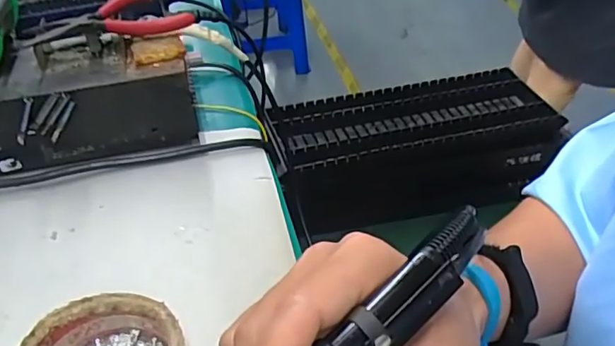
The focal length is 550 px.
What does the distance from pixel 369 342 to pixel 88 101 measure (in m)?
0.30

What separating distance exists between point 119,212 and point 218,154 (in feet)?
0.30

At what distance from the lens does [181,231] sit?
1.308ft

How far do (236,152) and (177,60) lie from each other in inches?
3.47

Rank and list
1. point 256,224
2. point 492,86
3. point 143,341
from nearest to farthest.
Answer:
point 143,341
point 256,224
point 492,86

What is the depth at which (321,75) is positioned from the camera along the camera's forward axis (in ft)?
6.08

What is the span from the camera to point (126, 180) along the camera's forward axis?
0.44 m

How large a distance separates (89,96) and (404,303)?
0.992ft

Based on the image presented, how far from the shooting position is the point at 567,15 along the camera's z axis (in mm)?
1028

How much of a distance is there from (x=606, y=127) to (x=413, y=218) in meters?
0.41

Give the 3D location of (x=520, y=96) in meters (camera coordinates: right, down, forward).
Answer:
(0.329, -0.118, 0.847)

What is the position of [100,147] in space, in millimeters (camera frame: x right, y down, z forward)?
(-165, -21, 437)

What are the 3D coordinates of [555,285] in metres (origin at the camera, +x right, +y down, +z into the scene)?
(0.164, 0.075, 0.363)

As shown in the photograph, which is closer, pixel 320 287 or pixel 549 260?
pixel 320 287

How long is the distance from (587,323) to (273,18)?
5.372 feet

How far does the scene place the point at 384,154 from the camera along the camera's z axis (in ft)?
2.33

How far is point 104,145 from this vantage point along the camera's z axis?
437 millimetres

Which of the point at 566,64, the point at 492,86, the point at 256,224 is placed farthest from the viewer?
the point at 566,64

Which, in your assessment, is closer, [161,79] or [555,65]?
[161,79]

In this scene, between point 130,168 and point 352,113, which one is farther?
point 352,113

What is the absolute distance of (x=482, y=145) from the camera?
759 mm

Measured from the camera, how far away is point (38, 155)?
428 mm

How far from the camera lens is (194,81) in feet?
1.78
